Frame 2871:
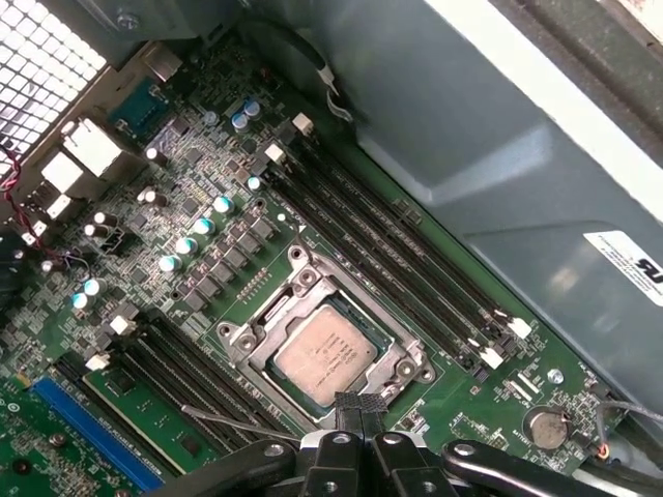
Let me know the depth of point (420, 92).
Point (420, 92) sits about 12.6 centimetres away.

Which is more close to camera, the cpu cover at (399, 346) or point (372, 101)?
Looks like point (372, 101).

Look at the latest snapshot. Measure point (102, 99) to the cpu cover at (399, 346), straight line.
Roughly 18.7 centimetres in a straight line.

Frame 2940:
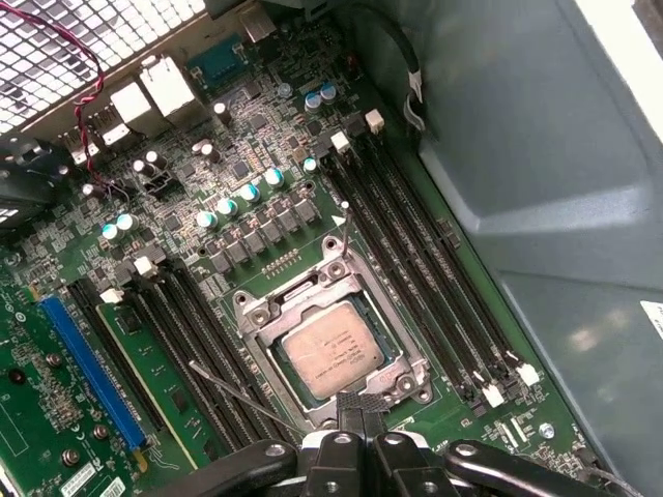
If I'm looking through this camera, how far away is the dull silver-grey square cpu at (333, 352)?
Depth: 20.9 centimetres.

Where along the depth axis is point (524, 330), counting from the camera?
The camera is 21.6 centimetres from point (524, 330).

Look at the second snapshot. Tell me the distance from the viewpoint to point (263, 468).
The depth is 9.2 centimetres.

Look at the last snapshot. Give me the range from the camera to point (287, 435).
I'd estimate 22.0 centimetres.

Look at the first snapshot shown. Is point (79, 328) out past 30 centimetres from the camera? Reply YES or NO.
NO

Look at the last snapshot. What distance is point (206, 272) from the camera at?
It's roughly 21.6 centimetres from the lens.

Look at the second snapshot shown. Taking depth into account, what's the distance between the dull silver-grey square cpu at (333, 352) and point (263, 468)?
Best guess: 11.8 centimetres.

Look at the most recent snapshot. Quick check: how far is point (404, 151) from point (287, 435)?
Approximately 16.4 centimetres.

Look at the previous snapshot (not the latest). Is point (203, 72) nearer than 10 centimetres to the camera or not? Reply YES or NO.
NO

